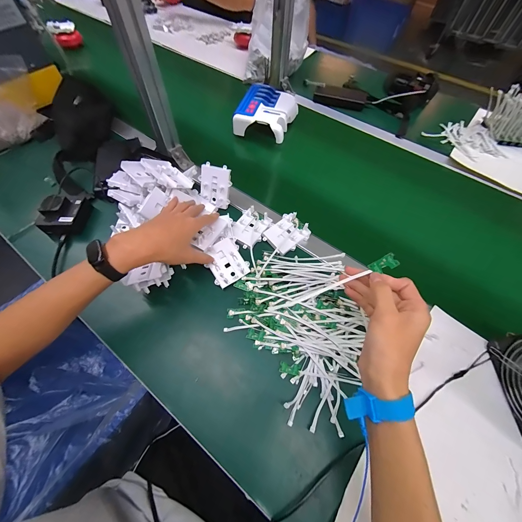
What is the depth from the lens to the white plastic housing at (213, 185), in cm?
52.0
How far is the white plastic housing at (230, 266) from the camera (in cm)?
44.5
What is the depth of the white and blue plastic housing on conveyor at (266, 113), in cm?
65.0
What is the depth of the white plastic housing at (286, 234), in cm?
49.2
